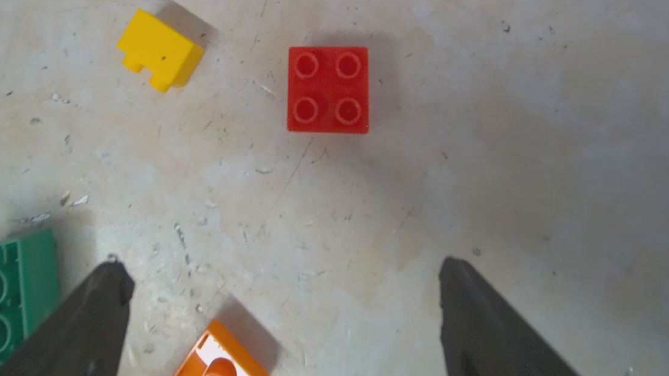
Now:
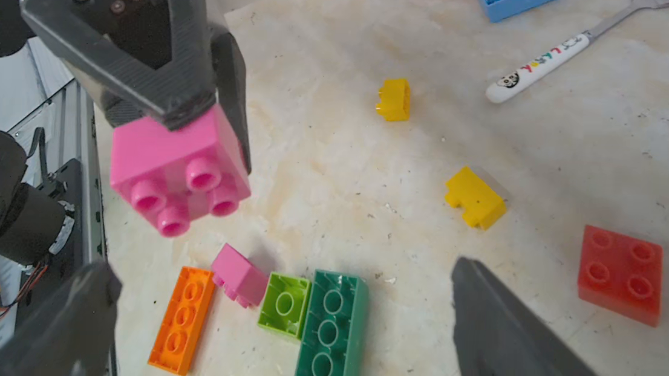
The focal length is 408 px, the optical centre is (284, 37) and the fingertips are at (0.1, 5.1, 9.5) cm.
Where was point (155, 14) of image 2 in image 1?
out of view
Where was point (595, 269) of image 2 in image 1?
[303, 107]
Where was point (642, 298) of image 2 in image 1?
[351, 124]
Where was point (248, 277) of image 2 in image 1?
out of view
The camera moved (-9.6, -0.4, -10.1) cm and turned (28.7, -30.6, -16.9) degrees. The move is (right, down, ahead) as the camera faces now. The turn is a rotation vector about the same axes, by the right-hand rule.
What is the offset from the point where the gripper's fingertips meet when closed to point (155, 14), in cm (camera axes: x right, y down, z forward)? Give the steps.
Match in image 1: out of view, so can't triangulate
Depth by eye ≈ 15.2 cm
Right of the camera = (x - centre x) * depth / focal length = (155 - 284) * 15.2 / 408 = -4.8 cm
Down from the camera = (y - centre y) * depth / focal length = (14 - 37) * 15.2 / 408 = -0.9 cm
From the fingertips = (right, down, depth) - fingertips = (-4.8, -0.9, 15.2) - (0.1, 5.1, 9.5) = (-4.9, -6.0, 5.7) cm
Between the fingers? no
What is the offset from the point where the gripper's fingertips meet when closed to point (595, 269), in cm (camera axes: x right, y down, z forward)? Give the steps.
Match in image 1: (303, 107)
Lens distortion: small
With the camera's turn undone = (303, 107) rotated by (-28.7, 30.6, 16.9) degrees = (521, 458)
Shift in y = 458 - 269 = 189 px
Pixels from centre = 458 - 37 = 421 px
Depth = (focal length * move down - pixels from centre * move ahead) / shift = (408 * (-0.4) - 421 * (-10.1)) / 189 = (-163.2 - (-4252.1)) / 189 = 4088.9 / 189 = 21.6 cm
Right of the camera ≈ 16.6 cm
Down from the camera ≈ 11.4 cm
From the fingertips = (right, down, depth) - fingertips = (16.6, 11.4, 21.6) - (0.1, 5.1, 9.5) = (16.5, 6.3, 12.1) cm
Between the fingers? no
